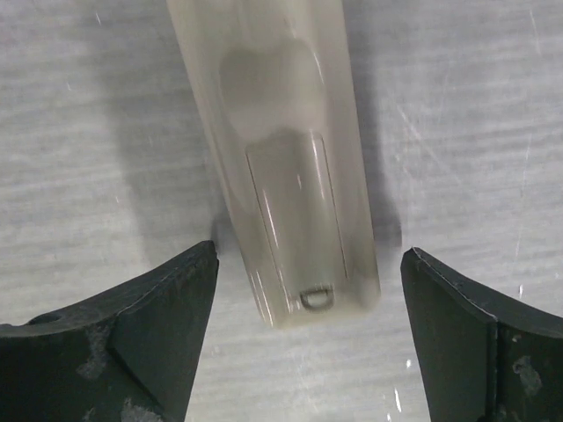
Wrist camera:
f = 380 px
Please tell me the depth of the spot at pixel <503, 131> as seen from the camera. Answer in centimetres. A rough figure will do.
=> 14
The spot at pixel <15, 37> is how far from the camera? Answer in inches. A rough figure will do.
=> 5
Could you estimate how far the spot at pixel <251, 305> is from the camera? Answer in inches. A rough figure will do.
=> 7
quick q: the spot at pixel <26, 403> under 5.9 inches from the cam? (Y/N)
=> Y.
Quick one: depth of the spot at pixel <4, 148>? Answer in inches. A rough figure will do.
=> 6
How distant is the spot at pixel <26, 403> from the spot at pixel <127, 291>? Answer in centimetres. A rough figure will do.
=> 4
